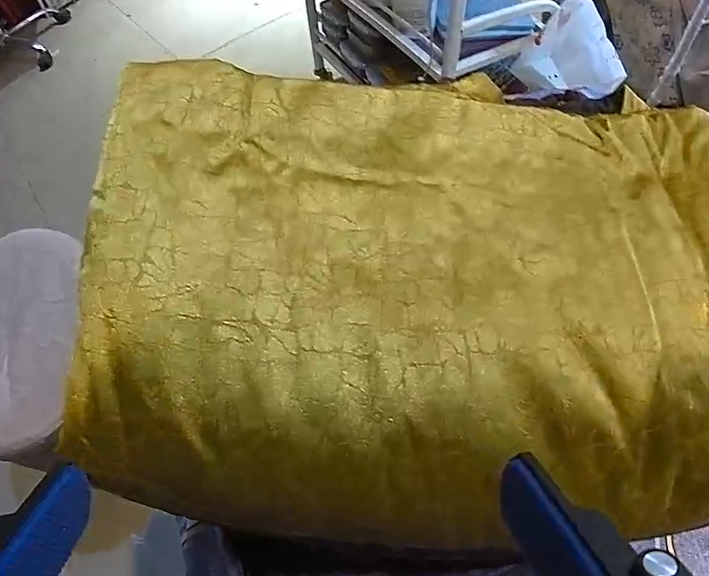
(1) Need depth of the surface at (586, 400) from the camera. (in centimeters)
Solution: Around 19.3cm.
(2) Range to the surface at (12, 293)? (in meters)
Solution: Around 0.586m.
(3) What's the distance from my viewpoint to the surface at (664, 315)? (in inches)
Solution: Around 8.2in.
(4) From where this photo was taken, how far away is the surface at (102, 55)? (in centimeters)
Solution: Around 152.4cm.
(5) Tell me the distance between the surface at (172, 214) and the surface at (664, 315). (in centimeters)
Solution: Around 23.1cm.
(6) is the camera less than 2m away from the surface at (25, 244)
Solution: Yes.
